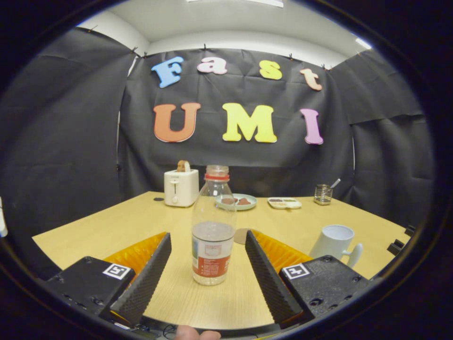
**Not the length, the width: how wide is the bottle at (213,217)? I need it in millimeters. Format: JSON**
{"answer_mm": 56}

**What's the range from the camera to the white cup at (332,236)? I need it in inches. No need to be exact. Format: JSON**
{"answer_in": 8}

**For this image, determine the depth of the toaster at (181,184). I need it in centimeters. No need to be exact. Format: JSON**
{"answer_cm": 64}

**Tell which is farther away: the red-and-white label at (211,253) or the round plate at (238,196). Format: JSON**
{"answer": "round plate"}

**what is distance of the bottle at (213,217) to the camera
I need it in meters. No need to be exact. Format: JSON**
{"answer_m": 0.18}

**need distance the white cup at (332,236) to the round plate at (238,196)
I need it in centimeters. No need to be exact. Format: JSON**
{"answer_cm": 61}

